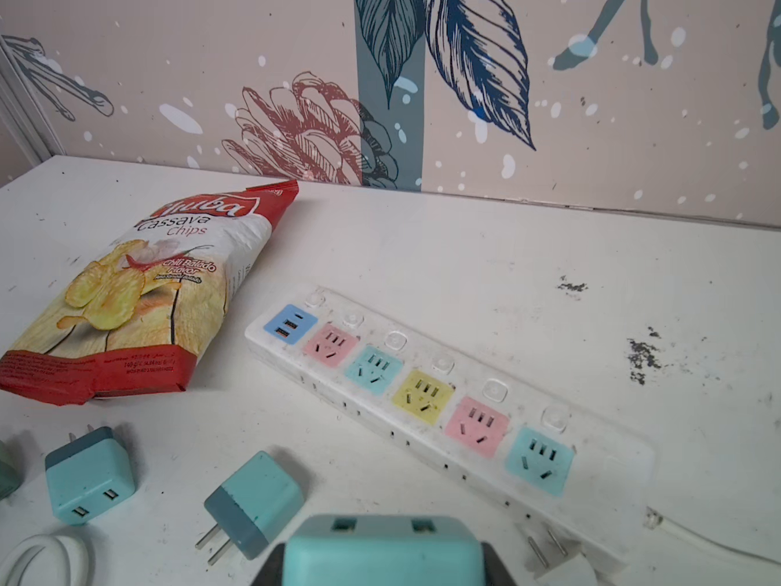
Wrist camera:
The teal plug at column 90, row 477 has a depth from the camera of 249 mm.
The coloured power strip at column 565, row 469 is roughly 80 mm across.
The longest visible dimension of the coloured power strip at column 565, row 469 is 293 mm.
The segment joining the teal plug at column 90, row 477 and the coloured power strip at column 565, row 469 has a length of 299 mm.
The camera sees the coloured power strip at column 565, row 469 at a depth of 239 mm.
